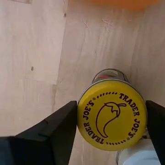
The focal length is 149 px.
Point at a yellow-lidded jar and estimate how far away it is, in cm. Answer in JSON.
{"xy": [112, 120], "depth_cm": 9.6}
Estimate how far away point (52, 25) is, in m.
0.19
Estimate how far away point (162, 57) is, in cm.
18.9
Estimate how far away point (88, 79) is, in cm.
20.2
